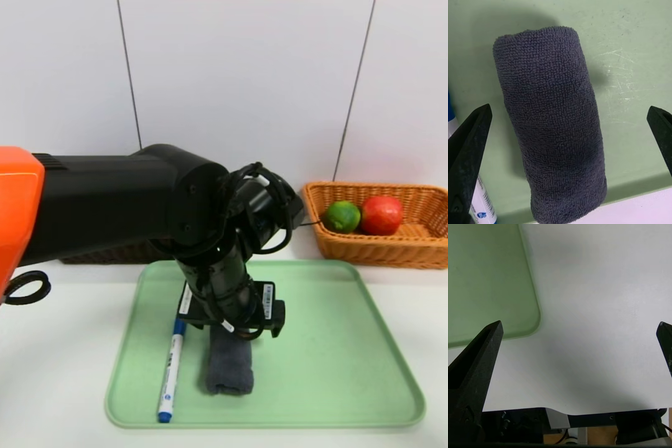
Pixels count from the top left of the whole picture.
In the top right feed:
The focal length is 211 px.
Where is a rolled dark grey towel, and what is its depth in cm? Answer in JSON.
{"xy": [553, 130], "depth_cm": 11.2}
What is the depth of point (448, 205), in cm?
6.7
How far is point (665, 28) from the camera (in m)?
0.144
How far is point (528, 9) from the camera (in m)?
0.130
